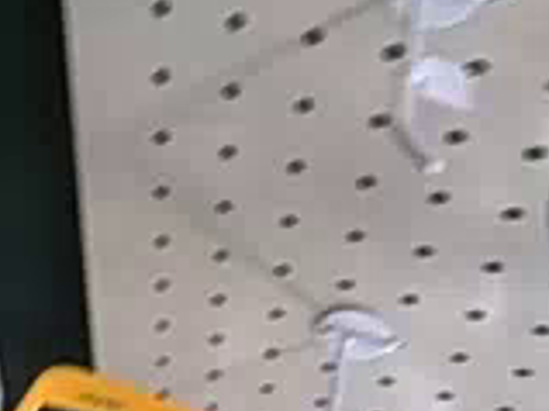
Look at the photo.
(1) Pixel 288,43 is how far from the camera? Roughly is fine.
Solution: From where the picture was taken, pixel 288,43 is about 27 centimetres away.
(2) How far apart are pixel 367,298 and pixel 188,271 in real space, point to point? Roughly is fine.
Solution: The real-world distance between pixel 367,298 and pixel 188,271 is approximately 8 centimetres.
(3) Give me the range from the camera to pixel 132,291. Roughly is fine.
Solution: The camera is separated from pixel 132,291 by 37 centimetres.
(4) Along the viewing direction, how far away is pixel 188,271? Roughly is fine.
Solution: In camera coordinates, pixel 188,271 has a depth of 35 centimetres.
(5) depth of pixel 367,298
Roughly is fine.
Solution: From where the picture was taken, pixel 367,298 is about 34 centimetres away.
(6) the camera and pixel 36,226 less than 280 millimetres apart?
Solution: Nope
